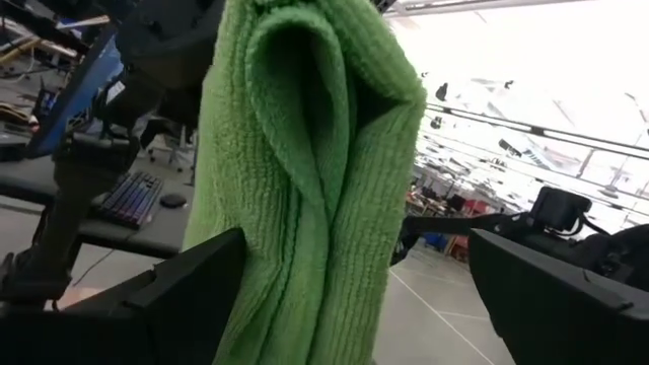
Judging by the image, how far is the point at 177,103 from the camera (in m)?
0.26

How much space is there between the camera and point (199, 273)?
76 mm

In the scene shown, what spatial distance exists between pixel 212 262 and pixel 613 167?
465.8 centimetres

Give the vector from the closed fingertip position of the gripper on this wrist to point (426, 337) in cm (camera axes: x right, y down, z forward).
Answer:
(94.7, 144.4, 304.7)

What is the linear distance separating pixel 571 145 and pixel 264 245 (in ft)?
15.09

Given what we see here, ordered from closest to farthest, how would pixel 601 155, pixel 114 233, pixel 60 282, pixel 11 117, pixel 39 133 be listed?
pixel 60 282, pixel 39 133, pixel 114 233, pixel 11 117, pixel 601 155

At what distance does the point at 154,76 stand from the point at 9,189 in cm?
87.3

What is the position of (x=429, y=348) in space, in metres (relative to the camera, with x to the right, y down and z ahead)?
(0.940, 1.497, 3.004)

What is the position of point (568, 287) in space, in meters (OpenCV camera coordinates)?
(0.050, 0.021, 0.067)

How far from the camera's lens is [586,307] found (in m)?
0.06

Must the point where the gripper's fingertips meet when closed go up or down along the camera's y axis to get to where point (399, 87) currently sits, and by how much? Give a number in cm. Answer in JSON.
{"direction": "up", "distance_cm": 4.1}

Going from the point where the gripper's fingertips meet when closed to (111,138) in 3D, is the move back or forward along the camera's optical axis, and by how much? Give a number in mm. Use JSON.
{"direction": "forward", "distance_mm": 330}

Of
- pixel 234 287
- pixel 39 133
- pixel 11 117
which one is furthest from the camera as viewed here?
pixel 11 117

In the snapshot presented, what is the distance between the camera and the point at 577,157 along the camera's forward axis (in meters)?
3.72

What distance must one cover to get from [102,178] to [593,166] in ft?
14.98

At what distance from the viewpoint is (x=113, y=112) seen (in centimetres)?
38.9

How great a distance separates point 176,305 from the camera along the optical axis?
0.07 metres

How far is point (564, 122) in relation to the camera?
365.7cm

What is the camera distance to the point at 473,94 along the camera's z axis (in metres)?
4.24

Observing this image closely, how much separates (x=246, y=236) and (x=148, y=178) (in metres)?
1.30

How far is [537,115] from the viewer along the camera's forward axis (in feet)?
12.43

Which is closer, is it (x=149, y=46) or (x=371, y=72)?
(x=371, y=72)

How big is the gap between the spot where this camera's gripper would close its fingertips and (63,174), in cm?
48.2

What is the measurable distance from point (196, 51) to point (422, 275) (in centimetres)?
506.2

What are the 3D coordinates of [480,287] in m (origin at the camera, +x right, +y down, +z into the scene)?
(0.046, 0.030, 0.098)

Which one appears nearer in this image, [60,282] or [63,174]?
[63,174]

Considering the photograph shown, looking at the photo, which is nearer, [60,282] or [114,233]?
[60,282]
